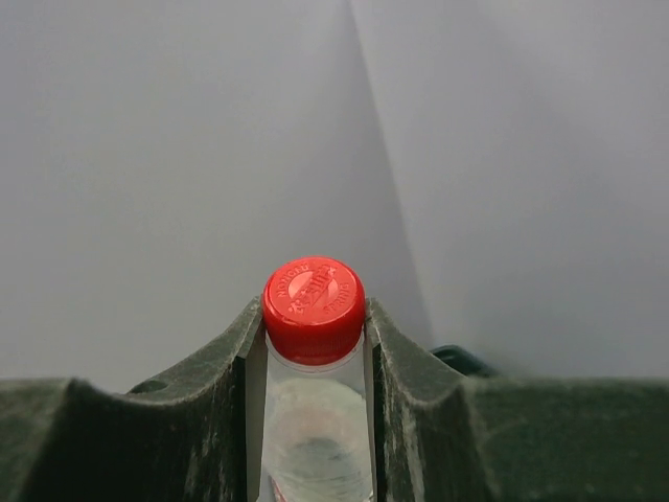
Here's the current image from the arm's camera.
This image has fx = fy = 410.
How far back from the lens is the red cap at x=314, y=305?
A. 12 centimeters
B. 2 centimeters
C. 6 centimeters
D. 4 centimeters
A
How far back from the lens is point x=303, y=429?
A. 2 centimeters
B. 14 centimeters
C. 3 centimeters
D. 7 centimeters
B
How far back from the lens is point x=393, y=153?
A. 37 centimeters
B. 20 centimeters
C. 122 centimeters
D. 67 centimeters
D
